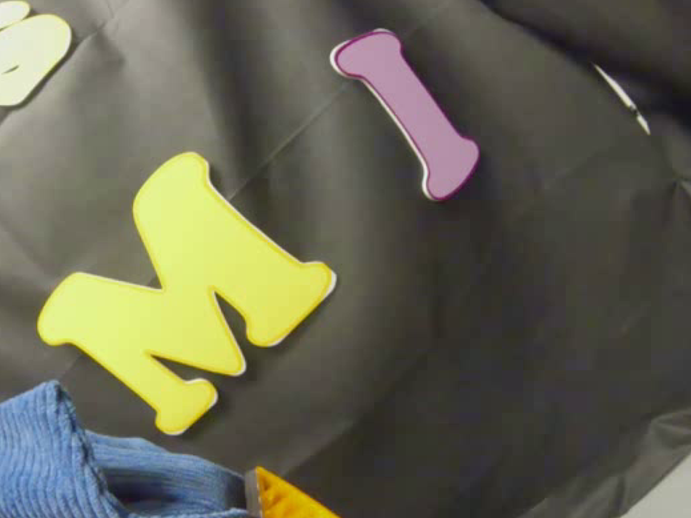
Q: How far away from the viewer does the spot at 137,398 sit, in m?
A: 0.50 m
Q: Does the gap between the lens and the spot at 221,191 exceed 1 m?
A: No
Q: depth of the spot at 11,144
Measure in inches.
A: 18 in
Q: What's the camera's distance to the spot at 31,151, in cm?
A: 46 cm
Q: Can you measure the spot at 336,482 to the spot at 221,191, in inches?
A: 21 in
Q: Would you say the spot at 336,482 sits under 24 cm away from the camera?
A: No
